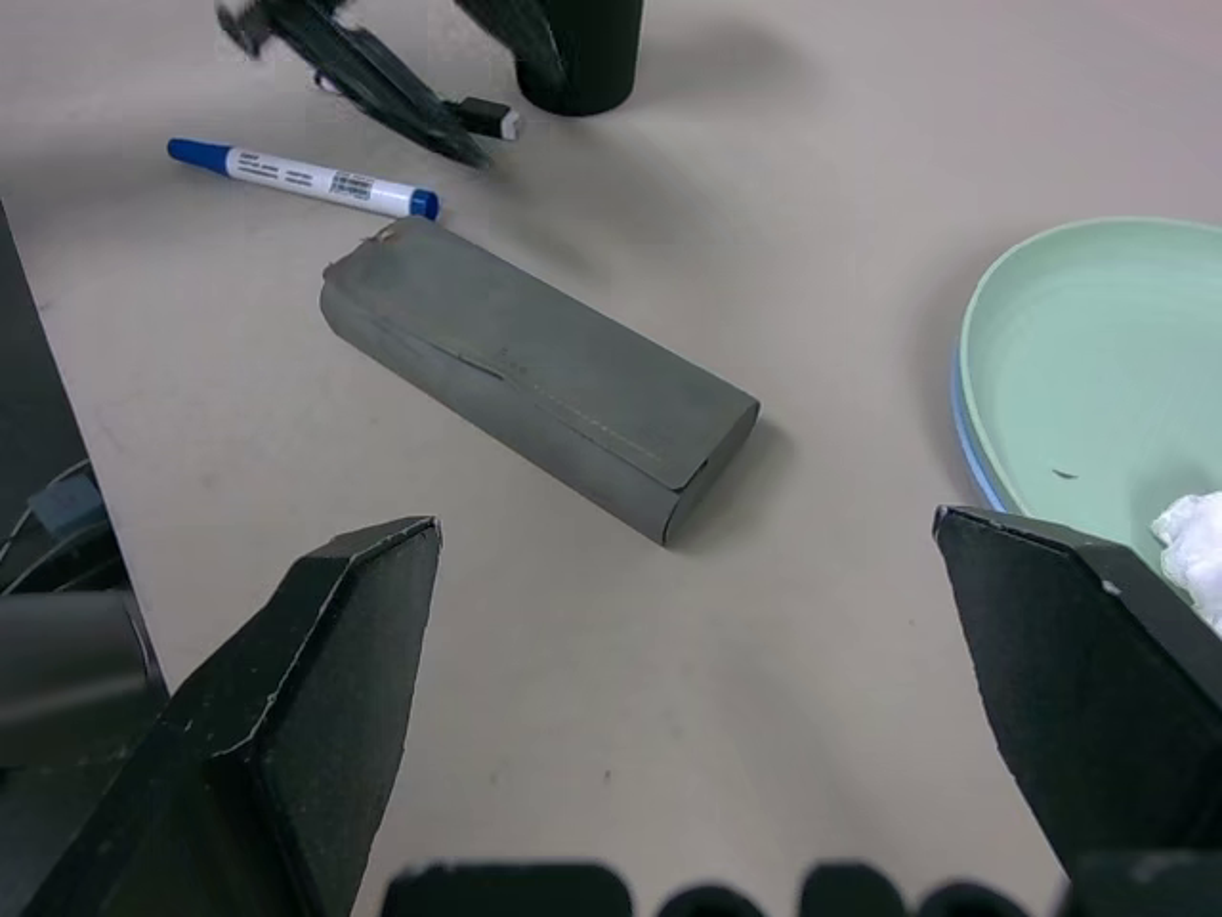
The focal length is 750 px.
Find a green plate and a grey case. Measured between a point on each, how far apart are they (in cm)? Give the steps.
Green plate: at (1093, 325), depth ≈ 28.4 cm
Grey case: at (638, 428), depth ≈ 22.4 cm
Offset across the image ≈ 18.2 cm
Depth offset = 28.4 - 22.4 = 6.0 cm
Total distance = √(offset across the image² + depth offset²) = √(18.2² + 6.0²) = 19.2 cm
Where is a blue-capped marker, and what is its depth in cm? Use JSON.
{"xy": [392, 199], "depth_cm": 30.2}
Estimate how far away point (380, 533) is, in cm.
9.5
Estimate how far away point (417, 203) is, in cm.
30.0
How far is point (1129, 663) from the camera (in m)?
0.067
